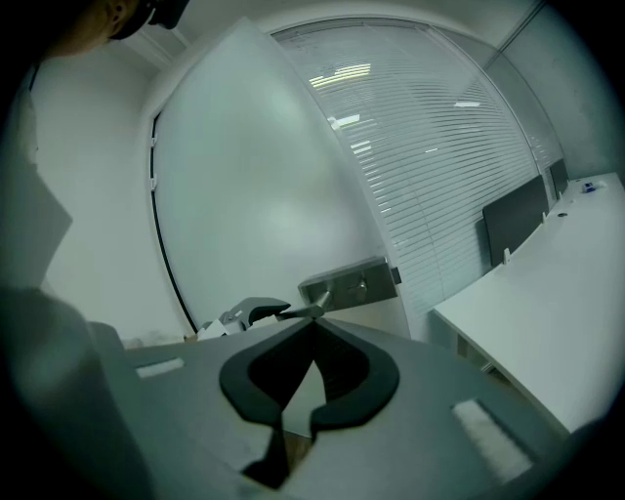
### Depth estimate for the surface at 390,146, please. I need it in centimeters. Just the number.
39.0

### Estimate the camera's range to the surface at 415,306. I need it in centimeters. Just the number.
41.4

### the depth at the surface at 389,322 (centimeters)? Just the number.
44.4

